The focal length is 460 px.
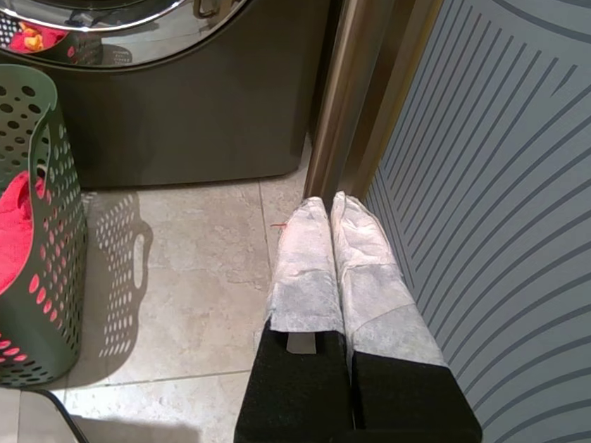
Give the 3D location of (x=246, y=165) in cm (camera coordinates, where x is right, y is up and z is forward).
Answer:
(-9.6, 10.6, 87.7)

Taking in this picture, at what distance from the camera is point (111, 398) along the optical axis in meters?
0.665

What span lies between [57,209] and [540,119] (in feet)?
1.858

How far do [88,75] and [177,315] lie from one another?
15.63 inches

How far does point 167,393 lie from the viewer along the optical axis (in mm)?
679

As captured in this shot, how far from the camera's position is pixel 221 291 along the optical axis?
0.796 metres

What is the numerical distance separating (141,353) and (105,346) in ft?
0.192

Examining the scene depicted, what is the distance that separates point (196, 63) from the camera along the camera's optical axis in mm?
677

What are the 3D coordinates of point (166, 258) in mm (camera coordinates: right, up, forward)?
(-235, -67, 821)

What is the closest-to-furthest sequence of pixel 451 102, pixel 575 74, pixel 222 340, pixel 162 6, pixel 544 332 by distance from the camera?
pixel 575 74 < pixel 544 332 < pixel 451 102 < pixel 162 6 < pixel 222 340

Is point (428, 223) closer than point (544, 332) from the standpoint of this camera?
No

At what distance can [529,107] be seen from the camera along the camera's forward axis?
0.784 ft

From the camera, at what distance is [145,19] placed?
0.605 m

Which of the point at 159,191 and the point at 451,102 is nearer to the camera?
the point at 451,102

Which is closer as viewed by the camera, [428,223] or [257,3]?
[428,223]

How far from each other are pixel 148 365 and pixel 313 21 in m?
0.582

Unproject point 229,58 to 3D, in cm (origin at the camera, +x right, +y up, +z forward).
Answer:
(-10.0, 24.3, 68.1)

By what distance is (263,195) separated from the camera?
0.934m

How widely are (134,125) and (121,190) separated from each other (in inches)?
7.35

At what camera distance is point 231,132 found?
0.802 metres

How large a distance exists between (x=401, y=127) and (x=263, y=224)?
555 mm

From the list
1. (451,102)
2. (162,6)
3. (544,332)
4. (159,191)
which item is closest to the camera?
(544,332)

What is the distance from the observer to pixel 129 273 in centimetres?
79.1
